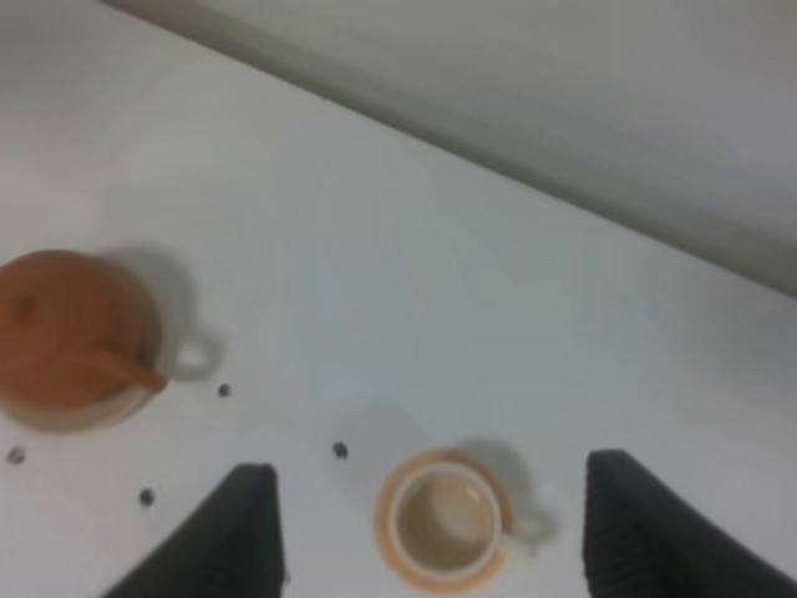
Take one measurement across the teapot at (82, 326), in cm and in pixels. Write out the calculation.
True size ~ 8.4 cm
Edges: (82, 256), (82, 406)
Size in the image = 406 - 256 = 150 px
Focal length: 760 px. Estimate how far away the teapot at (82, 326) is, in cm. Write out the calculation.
Distance = focal length * true size / size in the image = 760 * 8.4 / 150 = 42.6 cm
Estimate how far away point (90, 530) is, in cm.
43.6
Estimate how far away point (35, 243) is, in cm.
49.7
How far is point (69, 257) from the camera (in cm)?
42.7
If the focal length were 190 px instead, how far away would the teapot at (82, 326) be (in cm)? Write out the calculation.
Distance = focal length * true size / size in the image = 190 * 8.4 / 150 = 10.6 cm
